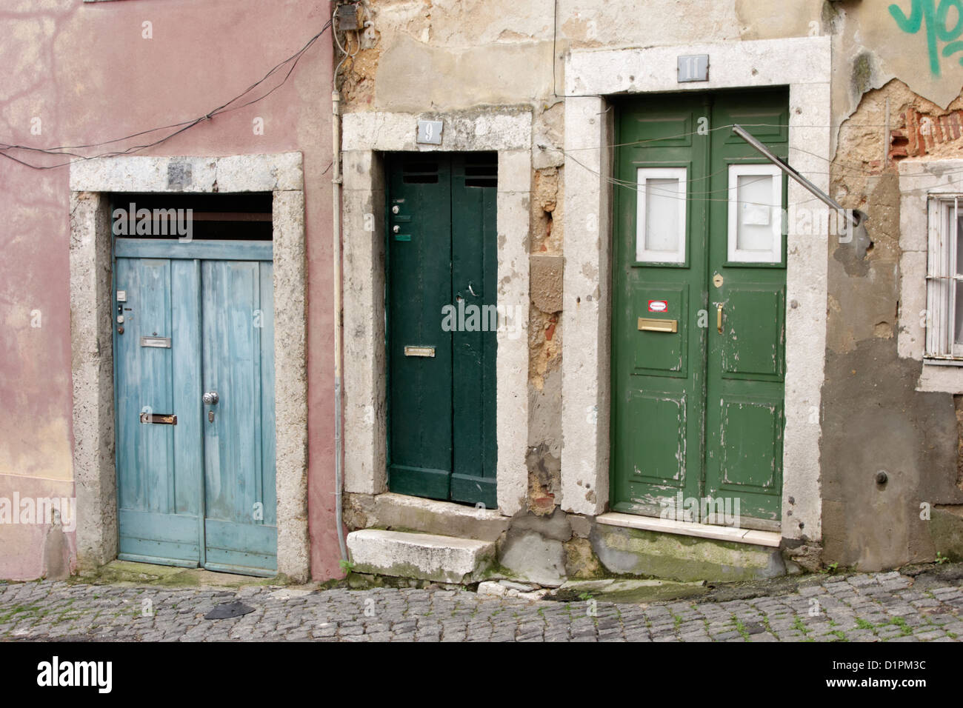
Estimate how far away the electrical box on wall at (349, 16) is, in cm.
727.3
